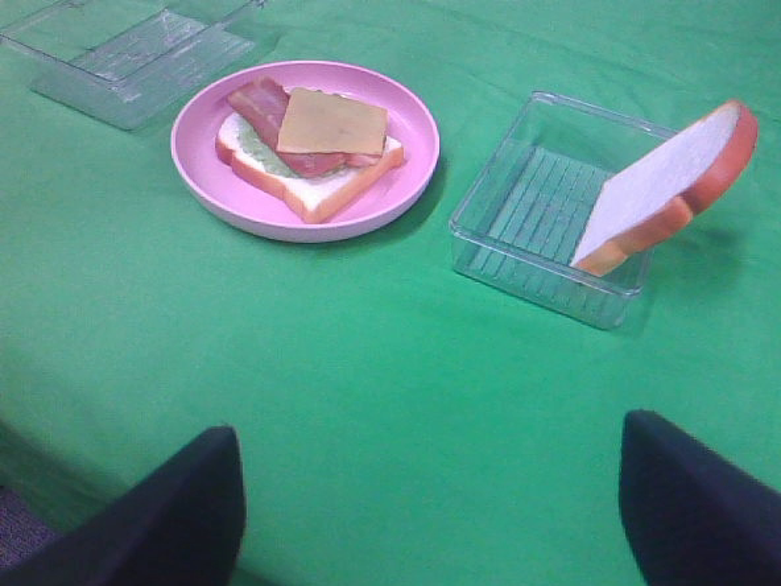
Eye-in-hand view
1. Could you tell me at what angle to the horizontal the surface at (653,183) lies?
62°
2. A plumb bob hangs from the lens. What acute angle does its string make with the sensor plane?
50°
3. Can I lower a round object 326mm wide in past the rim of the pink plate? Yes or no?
No
